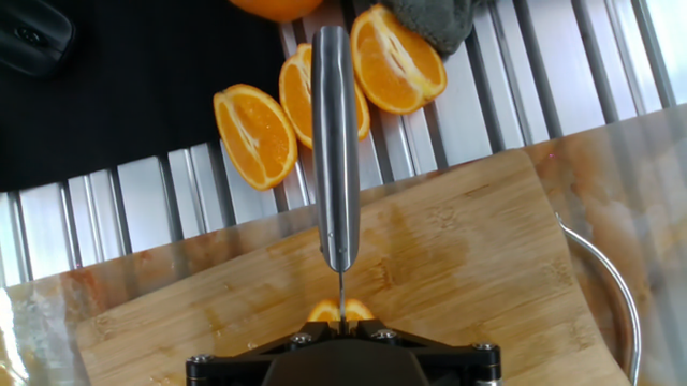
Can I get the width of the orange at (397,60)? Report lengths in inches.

2.0 in

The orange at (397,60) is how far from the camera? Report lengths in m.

0.319 m

